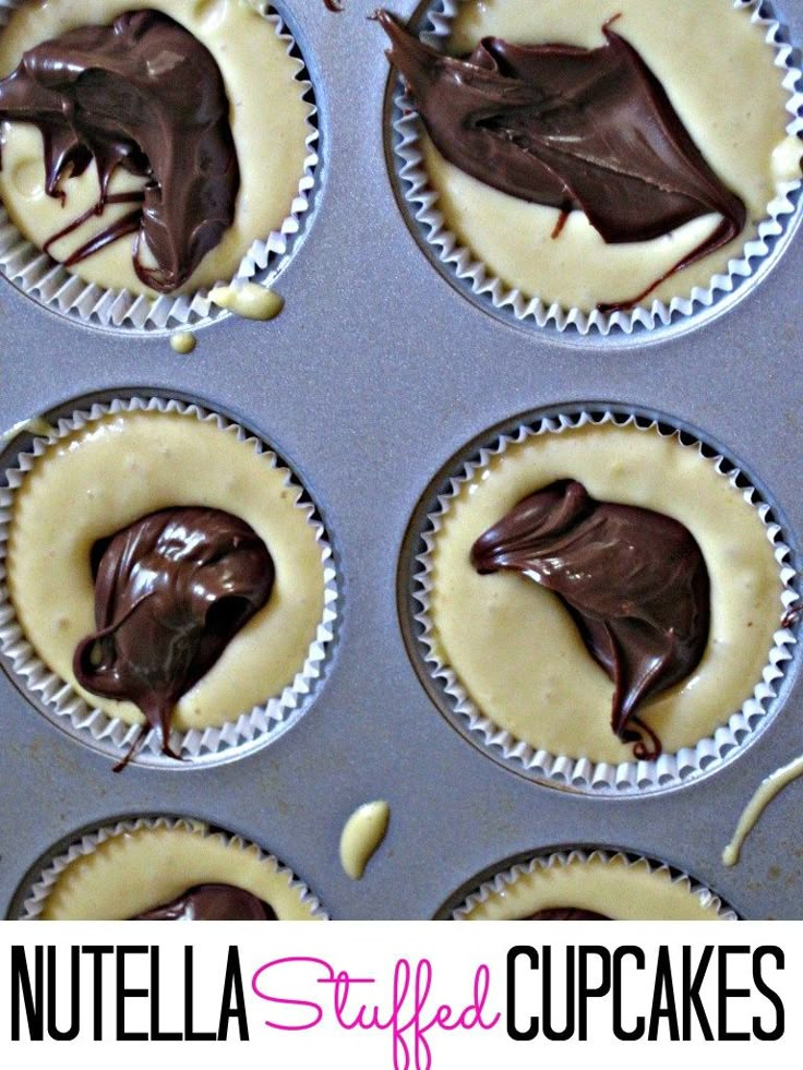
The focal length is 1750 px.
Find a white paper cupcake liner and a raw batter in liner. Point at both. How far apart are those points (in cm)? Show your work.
White paper cupcake liner: pixel (134, 826), depth ≈ 33.2 cm
Raw batter in liner: pixel (543, 634), depth ≈ 31.2 cm
Gap across the image ≈ 8.5 cm
Depth gap = 33.2 - 31.2 = 2.0 cm
Straight-line distance = √(gap across the image² + depth gap²) = √(8.5² + 2.0²) = 8.7 cm
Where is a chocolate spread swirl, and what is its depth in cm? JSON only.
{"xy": [568, 135], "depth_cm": 29.3}
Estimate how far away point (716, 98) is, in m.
0.29
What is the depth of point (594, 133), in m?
0.29
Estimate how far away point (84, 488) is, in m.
0.32
